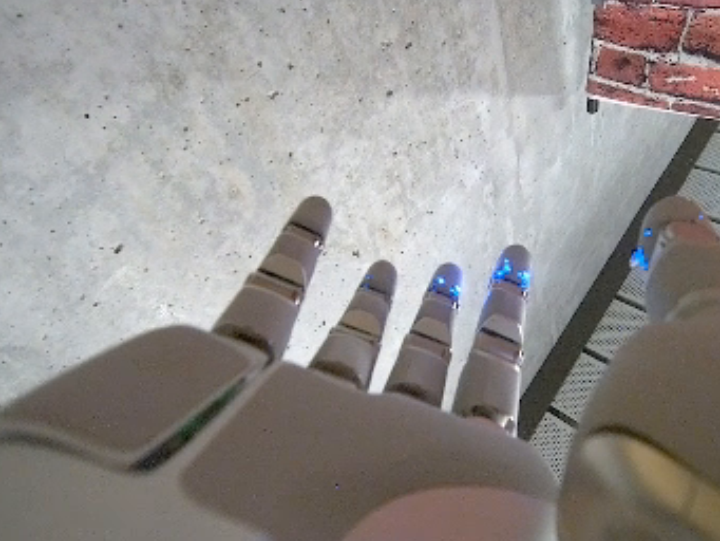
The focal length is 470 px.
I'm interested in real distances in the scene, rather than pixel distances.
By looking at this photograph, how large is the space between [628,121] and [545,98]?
0.462 m

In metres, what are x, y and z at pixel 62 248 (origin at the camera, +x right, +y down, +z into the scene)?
(-0.221, -0.015, 0.413)

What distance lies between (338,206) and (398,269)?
0.156 m

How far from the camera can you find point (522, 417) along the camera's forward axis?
1.217 meters

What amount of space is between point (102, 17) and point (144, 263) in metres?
0.177

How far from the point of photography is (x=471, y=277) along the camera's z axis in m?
0.838

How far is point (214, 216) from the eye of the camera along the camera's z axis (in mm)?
481

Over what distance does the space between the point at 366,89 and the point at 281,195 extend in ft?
0.482

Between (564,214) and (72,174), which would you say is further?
(564,214)

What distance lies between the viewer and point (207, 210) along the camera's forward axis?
0.473 meters

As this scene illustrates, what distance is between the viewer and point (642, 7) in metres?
0.650

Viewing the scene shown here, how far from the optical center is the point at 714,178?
1372mm

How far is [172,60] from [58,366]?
24.9cm

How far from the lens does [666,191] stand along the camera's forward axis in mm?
1417

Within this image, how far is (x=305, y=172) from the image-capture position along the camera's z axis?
52.8 cm

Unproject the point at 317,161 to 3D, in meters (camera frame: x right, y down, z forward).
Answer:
(-0.041, -0.109, 0.532)

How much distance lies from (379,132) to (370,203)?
3.26 inches

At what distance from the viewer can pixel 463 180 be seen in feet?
2.352

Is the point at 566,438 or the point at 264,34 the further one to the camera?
the point at 566,438

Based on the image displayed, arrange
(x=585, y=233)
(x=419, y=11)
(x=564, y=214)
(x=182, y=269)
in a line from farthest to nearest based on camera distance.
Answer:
(x=585, y=233), (x=564, y=214), (x=419, y=11), (x=182, y=269)

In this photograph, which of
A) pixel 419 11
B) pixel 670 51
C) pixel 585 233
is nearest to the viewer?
pixel 419 11

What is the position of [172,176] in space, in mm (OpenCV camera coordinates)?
(-155, -74, 444)

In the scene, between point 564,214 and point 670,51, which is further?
point 564,214
